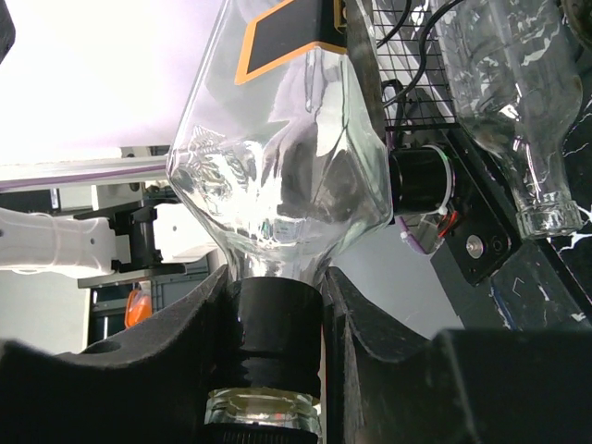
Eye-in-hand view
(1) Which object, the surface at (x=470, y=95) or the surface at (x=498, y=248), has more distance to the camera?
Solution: surface at (x=498, y=248)
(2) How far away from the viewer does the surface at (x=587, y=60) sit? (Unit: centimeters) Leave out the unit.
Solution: 23.5
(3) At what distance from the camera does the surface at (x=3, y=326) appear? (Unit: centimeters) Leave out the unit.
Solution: 258.7
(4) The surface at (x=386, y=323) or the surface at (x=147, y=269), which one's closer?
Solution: surface at (x=386, y=323)
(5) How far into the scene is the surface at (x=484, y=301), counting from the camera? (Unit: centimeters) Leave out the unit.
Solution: 34.4
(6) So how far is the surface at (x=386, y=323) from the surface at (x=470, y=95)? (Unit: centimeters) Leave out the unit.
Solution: 21.2
